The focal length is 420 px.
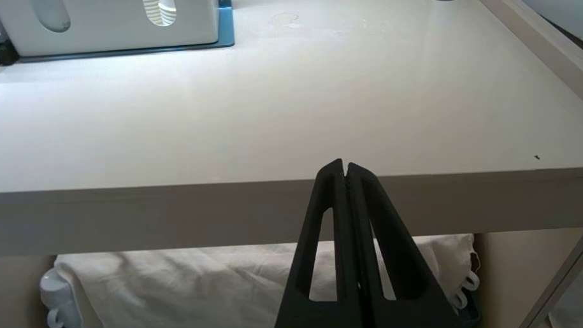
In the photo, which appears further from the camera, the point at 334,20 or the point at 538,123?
the point at 334,20

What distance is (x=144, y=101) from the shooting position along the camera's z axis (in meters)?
0.50

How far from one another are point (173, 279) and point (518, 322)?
22.21 inches

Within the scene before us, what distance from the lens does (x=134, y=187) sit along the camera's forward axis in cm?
38.9

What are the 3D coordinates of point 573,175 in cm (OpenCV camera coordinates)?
(27.8, 1.1, 40.0)

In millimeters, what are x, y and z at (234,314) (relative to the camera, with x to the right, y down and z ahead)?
(-99, 261, 707)

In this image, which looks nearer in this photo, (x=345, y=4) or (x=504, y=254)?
(x=504, y=254)

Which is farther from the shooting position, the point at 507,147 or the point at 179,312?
the point at 179,312

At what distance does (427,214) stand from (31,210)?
0.39 meters

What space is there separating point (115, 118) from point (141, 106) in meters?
0.03

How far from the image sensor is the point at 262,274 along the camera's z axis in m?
0.69

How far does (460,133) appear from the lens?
439 millimetres

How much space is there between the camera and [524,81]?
517 millimetres

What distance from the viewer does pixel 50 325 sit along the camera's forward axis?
2.205 ft

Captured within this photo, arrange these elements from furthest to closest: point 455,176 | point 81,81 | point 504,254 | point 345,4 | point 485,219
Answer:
1. point 345,4
2. point 504,254
3. point 81,81
4. point 485,219
5. point 455,176

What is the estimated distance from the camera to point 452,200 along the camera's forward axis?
0.41 meters

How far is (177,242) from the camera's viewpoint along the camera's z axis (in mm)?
440

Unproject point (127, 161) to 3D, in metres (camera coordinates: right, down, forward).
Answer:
(-0.161, -0.002, 0.417)

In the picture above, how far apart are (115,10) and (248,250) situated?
15.77 inches

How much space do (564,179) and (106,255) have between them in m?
0.66

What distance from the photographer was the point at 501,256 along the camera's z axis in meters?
0.67

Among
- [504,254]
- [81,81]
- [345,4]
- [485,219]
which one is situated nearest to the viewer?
[485,219]

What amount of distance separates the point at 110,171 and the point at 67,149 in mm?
63
